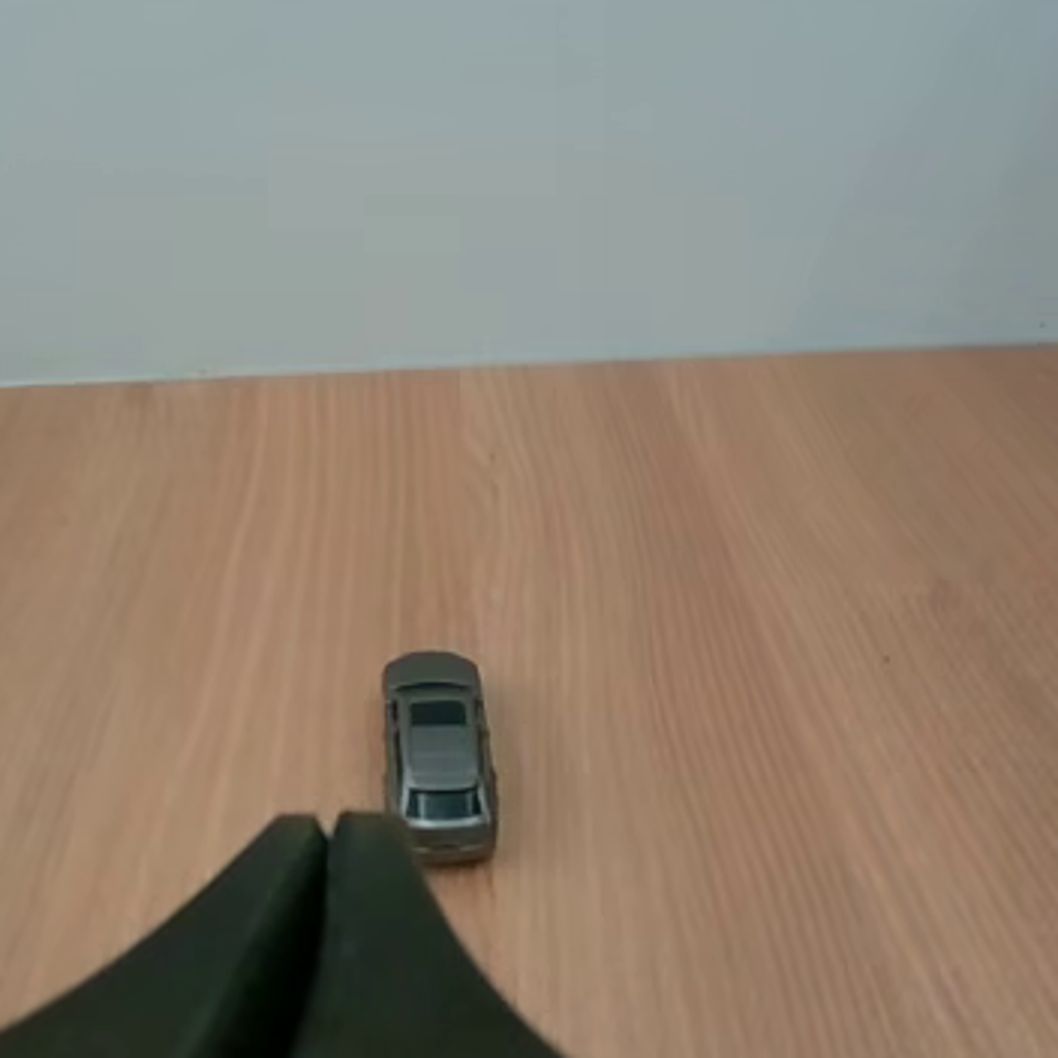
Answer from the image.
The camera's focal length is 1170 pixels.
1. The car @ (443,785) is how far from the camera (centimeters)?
26.8 centimeters
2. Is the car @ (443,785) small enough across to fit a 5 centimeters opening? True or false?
true
